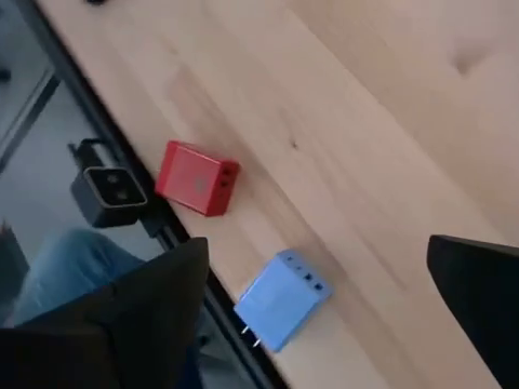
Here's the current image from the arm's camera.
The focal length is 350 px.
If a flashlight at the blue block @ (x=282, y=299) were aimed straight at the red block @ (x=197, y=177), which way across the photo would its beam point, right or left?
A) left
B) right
A
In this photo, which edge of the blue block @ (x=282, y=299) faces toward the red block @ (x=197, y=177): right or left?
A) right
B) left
B
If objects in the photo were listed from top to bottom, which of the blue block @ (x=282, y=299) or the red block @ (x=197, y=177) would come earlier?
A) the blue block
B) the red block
B
